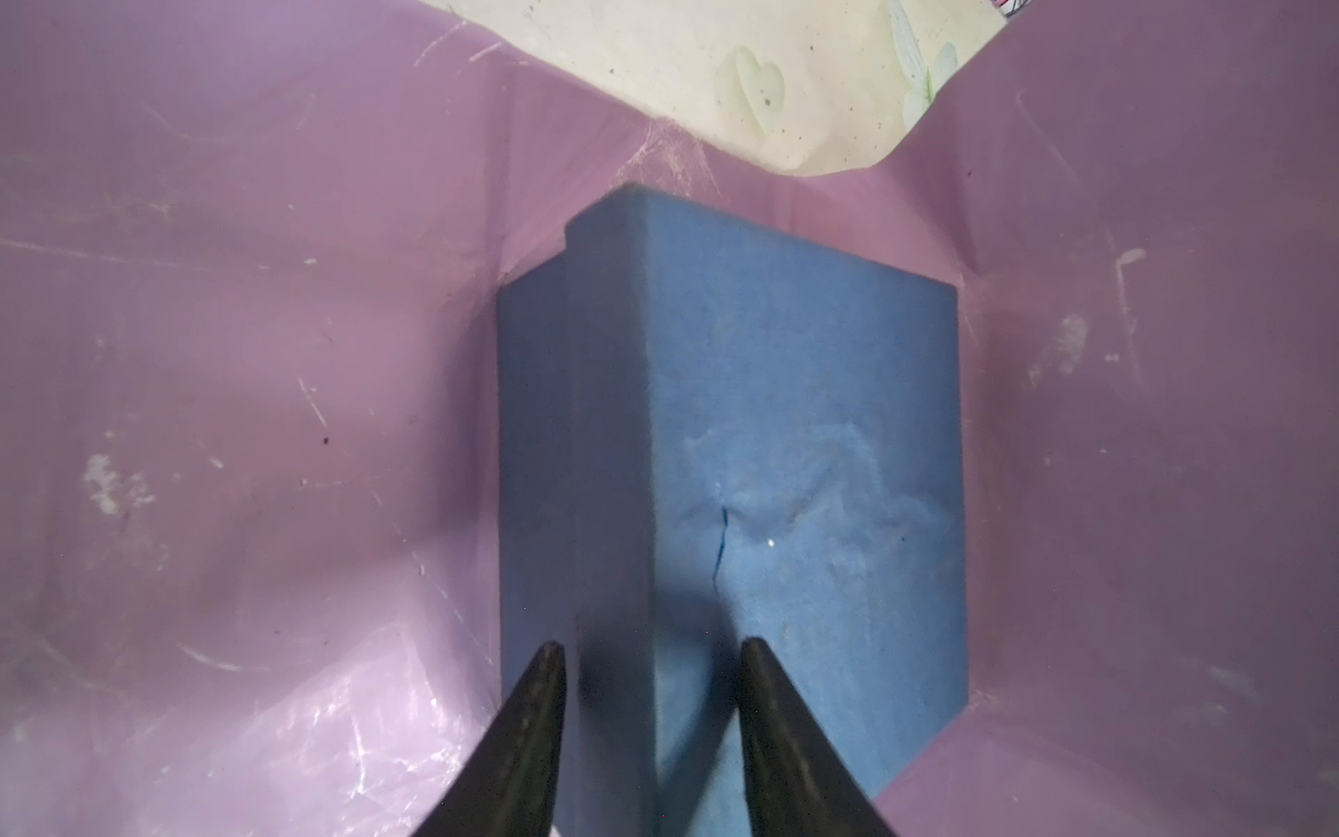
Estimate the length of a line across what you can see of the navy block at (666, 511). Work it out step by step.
Real span ≈ 14.5 cm
Edges: (501, 514), (962, 508)
Span in pixels = √((962 - 501)² + (514 - 508)²) = 461 px
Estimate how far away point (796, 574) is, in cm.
10.0
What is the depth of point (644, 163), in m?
0.173
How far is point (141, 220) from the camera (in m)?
0.096
